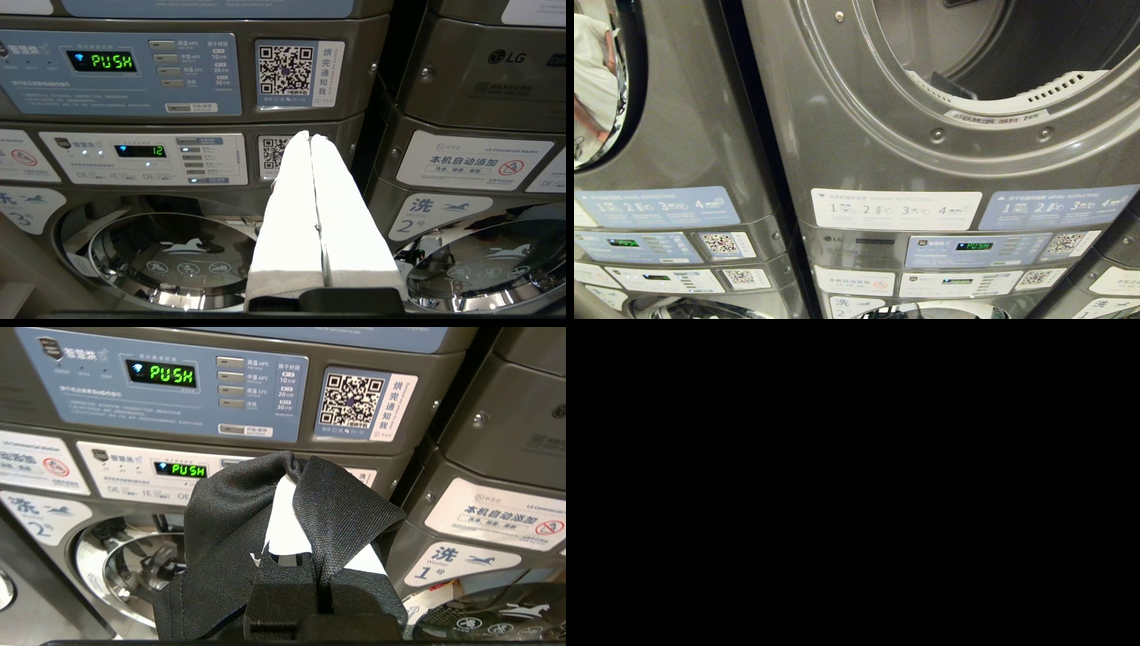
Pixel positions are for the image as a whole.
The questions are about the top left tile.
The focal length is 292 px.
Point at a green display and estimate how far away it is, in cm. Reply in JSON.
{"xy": [113, 61], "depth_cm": 31.7}
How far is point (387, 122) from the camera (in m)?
0.442
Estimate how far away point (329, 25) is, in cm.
30.4
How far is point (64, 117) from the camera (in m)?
0.371
